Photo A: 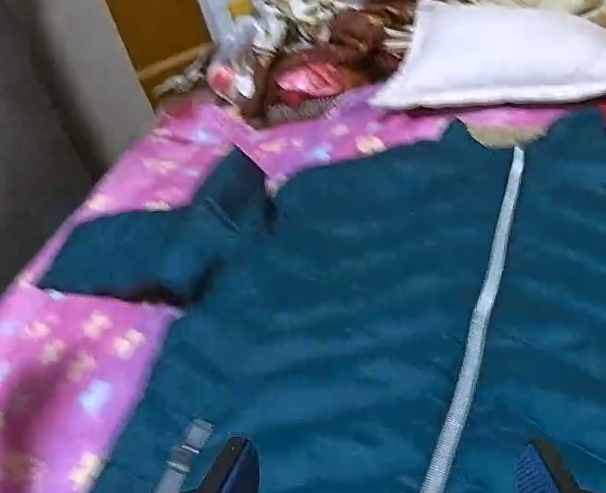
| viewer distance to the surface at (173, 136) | 980 millimeters |
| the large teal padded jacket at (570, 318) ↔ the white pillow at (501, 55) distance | 507 millimeters |
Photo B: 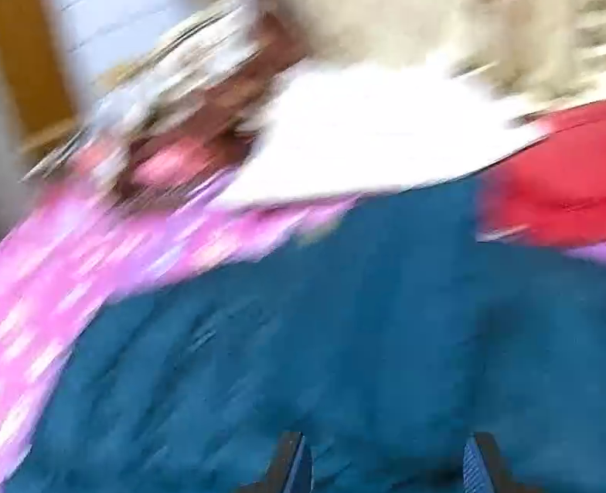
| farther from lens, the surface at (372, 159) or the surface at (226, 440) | the surface at (372, 159) |
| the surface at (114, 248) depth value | 726 millimeters |
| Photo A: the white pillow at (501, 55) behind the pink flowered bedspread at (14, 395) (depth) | 138 millimeters |
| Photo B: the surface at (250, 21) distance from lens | 864 millimeters |
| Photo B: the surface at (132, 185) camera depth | 895 millimeters |
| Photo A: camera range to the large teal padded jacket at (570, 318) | 273 millimeters |
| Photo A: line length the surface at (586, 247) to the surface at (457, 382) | 160 millimeters |
